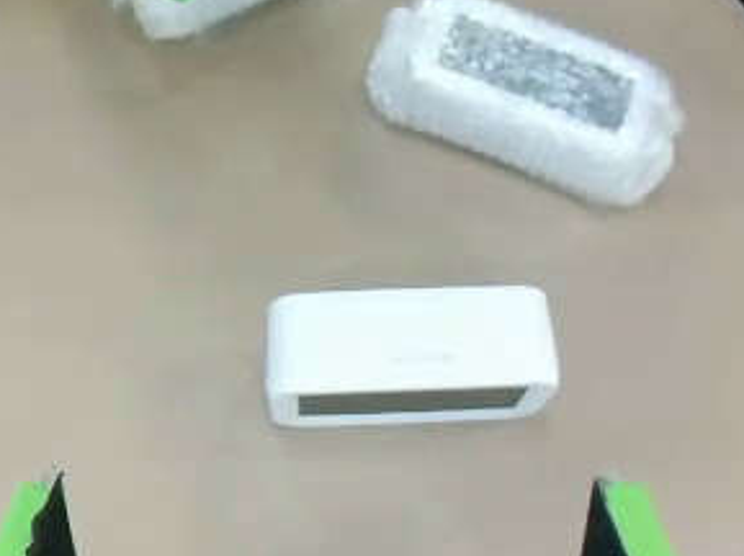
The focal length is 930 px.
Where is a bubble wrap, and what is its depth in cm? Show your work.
Pixel: (469, 70)
Endpoints: (383, 36), (672, 152)
Span in the image = sqrt((672 - 383)^2 + (152 - 36)^2) = 311 px
True span ≈ 17.6 cm
Distance from the camera = focal length * true span / span in the image = 930 * 17.6 / 311 = 52.6 cm
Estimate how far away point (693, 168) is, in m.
0.530
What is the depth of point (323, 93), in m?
0.562
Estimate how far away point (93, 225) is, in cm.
53.1
